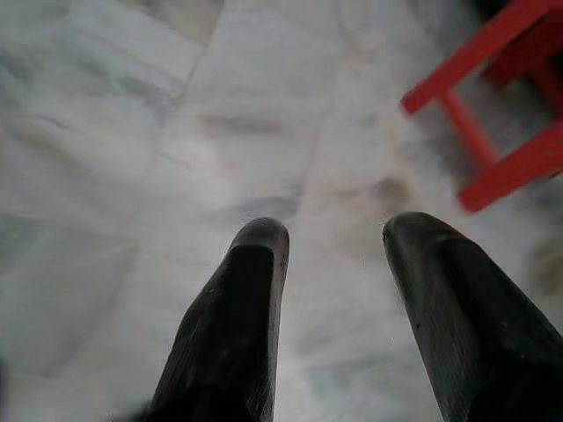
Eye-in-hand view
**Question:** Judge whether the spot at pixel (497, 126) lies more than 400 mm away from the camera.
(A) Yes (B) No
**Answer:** (A)

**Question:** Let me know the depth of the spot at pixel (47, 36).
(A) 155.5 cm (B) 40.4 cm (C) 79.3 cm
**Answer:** (C)

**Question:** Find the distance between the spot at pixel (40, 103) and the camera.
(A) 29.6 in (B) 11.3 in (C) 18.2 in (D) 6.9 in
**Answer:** (A)

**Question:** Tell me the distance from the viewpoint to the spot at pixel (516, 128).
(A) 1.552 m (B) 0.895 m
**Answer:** (B)

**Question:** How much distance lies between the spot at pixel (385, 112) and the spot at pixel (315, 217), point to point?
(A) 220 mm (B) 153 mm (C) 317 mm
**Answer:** (C)

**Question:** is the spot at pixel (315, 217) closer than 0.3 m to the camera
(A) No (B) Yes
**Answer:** (A)

